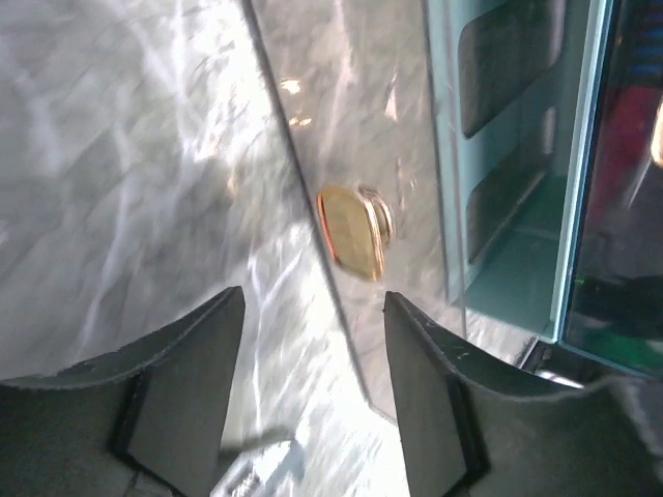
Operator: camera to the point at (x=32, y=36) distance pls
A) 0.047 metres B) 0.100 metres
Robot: B) 0.100 metres
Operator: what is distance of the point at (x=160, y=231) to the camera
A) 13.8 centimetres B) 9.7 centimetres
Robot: A) 13.8 centimetres
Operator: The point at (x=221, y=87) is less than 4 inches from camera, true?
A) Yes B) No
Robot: B) No
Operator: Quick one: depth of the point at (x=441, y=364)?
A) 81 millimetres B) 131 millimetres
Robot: A) 81 millimetres
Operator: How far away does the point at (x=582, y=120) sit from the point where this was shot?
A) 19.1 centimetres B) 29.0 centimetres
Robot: A) 19.1 centimetres
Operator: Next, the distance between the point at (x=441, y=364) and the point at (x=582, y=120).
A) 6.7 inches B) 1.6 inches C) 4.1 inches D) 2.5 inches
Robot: A) 6.7 inches
